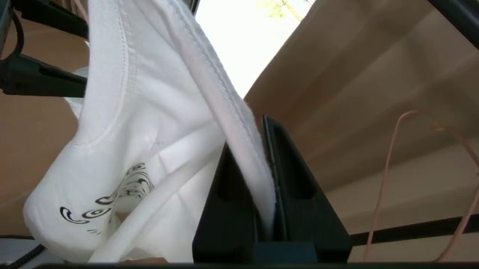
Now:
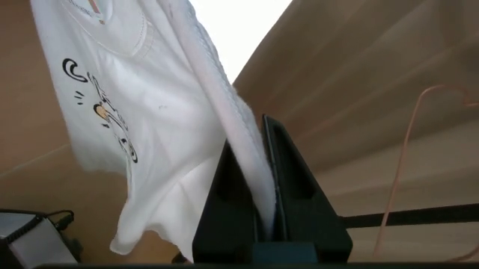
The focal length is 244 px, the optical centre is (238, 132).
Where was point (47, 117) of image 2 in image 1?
[57, 146]
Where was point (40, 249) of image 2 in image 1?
out of view
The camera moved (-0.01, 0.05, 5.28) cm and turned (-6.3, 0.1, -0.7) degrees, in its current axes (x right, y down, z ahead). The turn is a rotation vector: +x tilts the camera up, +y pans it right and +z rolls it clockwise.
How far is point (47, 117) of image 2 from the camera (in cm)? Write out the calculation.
In image 1: (57, 146)
Lens distortion: small
With the camera's turn undone = (57, 146) rotated by (6.3, -0.1, 0.7) degrees = (56, 117)
Shift in x = 56 − 47 = 9 px, too small to triangulate
Depth ≈ 101.5 cm
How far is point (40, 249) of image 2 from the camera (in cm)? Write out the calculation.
In image 1: out of view, so can't triangulate
Depth ≈ 67.0 cm
